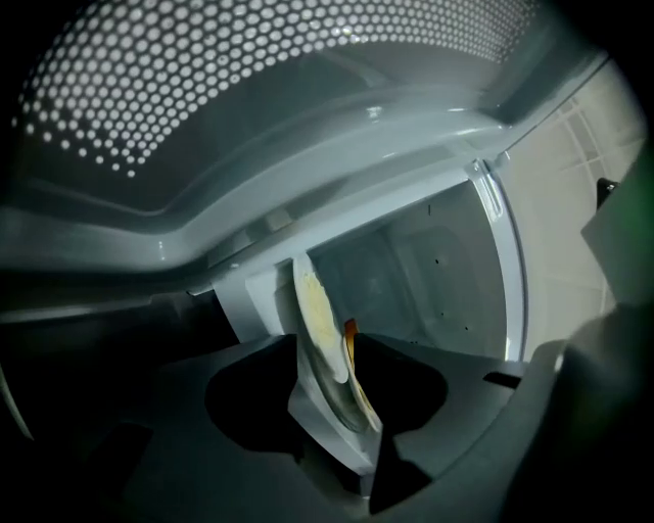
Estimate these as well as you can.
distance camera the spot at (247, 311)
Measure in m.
It's about 0.090 m away.
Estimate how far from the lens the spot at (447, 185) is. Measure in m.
Somewhere near 0.079 m.
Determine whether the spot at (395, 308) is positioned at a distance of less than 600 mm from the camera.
Yes
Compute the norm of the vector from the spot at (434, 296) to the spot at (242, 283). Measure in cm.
Looks like 27.4 cm.
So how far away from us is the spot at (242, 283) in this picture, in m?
Somewhere near 0.089 m.
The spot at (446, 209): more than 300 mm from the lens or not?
No
